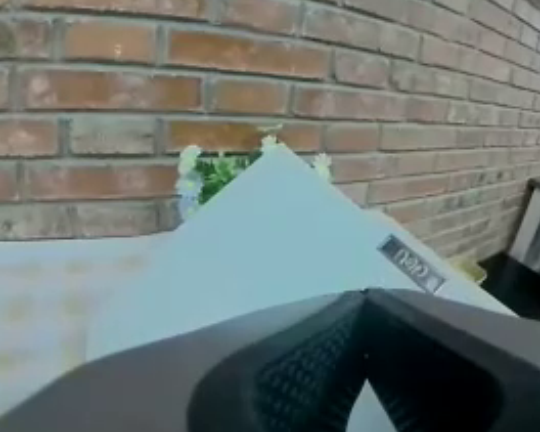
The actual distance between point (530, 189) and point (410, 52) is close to 84.4 cm.
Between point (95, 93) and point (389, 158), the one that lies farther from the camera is point (389, 158).
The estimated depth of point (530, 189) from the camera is 87.2 cm.
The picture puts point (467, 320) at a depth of 7.6 cm.
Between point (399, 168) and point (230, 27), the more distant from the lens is point (399, 168).
